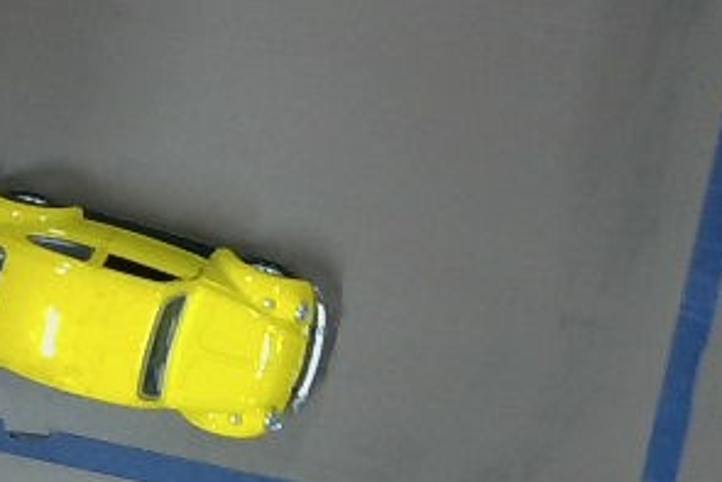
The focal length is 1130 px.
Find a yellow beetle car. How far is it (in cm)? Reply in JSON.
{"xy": [104, 309], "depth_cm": 29.6}
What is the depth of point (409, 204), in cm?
32.3
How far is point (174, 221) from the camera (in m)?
0.33
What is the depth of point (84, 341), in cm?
29.7
